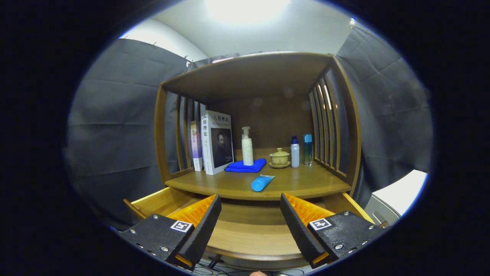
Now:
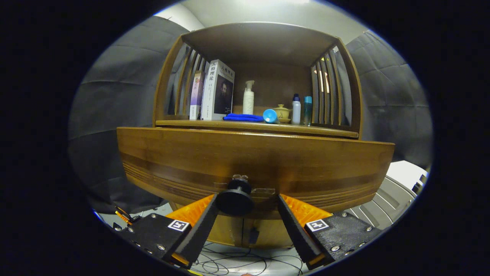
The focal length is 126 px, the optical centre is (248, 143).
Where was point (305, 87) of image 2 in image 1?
[305, 118]
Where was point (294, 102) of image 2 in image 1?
[293, 146]
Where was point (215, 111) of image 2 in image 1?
[215, 166]
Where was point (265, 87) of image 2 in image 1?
[263, 125]
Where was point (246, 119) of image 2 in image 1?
[246, 171]
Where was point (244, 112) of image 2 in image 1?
[244, 160]
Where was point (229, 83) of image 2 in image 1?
[225, 131]
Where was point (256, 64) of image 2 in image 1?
[251, 101]
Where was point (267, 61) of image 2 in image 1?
[262, 95]
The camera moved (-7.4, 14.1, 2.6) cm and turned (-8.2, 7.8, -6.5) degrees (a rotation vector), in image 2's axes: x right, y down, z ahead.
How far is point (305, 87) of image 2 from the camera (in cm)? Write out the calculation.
Match in image 1: (305, 118)
Lens distortion: too large to triangulate
Depth ≈ 53.2 cm
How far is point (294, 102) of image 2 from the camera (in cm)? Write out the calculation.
Match in image 1: (293, 146)
Lens distortion: too large to triangulate
Depth ≈ 44.8 cm
